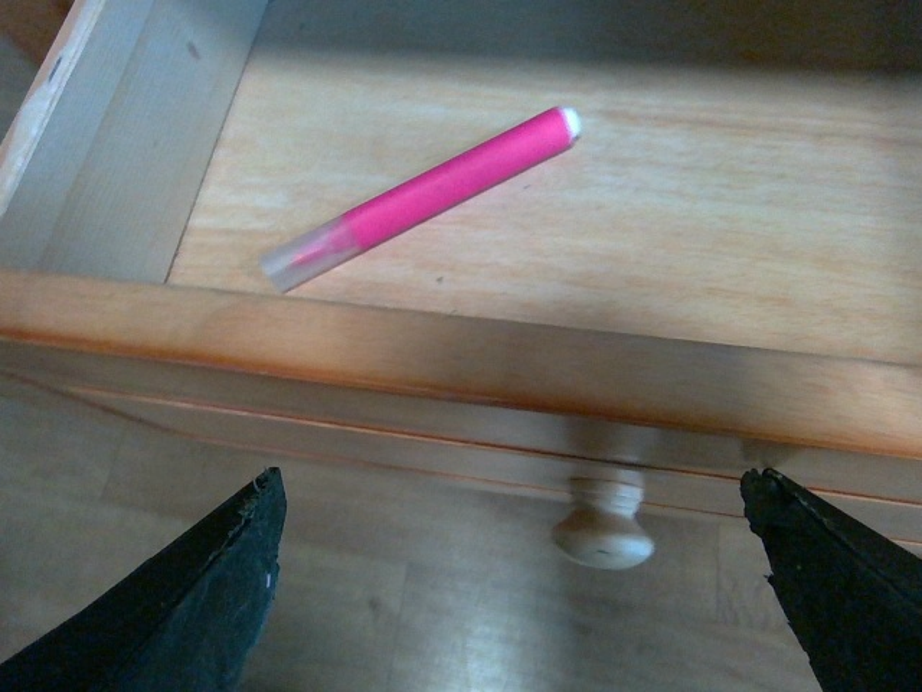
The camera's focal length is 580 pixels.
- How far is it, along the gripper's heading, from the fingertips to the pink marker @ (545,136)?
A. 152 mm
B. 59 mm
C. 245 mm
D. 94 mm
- A.
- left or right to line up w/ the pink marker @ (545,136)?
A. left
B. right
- B.
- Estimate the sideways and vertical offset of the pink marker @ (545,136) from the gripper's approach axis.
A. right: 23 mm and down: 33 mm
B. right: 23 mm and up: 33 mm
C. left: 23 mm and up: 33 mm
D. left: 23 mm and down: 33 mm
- B.
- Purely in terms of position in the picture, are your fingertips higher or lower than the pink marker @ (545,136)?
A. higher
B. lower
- B.
